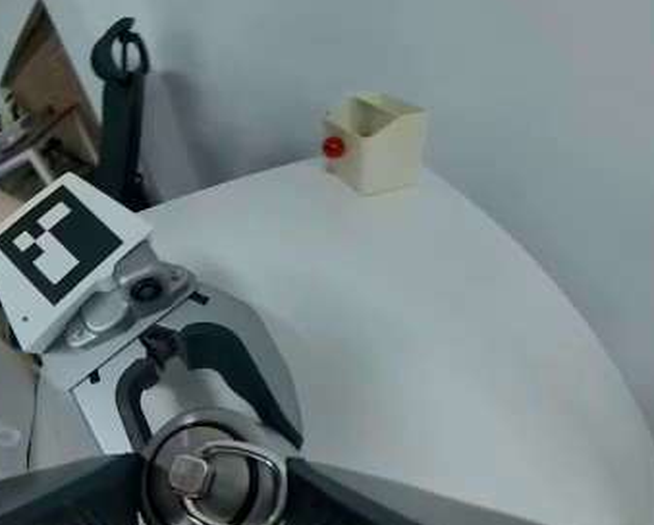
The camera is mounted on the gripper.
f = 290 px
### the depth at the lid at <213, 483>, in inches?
That's 2.8 inches.

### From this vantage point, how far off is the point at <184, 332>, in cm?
It's 14.9 centimeters away.

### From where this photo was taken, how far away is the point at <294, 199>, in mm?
Approximately 430 millimeters.

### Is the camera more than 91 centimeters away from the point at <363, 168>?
Nope

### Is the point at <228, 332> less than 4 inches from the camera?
Nope

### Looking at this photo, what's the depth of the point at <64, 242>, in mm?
Somewhere near 115 millimeters.

